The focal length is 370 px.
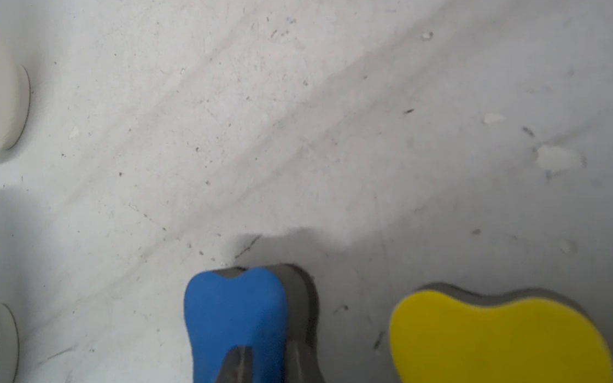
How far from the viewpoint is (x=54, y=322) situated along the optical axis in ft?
0.602

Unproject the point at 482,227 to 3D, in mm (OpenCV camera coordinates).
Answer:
(43, 8, 98)

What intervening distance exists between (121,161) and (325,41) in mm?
109

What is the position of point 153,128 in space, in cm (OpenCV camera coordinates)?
(-6.8, -2.6, 15.4)

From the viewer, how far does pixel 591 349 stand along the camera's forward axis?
0.073m

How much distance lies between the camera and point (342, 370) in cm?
11.4

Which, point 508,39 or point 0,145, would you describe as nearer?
point 508,39

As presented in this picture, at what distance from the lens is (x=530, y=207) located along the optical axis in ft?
0.307

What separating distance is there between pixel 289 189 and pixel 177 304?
65mm

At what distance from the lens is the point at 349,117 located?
11.4cm

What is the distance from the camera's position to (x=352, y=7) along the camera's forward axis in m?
0.114

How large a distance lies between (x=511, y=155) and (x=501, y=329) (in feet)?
0.128

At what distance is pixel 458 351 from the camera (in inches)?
3.20

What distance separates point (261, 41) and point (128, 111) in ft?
0.255

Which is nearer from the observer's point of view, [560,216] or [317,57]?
[560,216]

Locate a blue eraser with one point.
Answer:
(236, 315)

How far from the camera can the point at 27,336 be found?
196 millimetres

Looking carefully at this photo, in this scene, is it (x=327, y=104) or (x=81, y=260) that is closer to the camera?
(x=327, y=104)
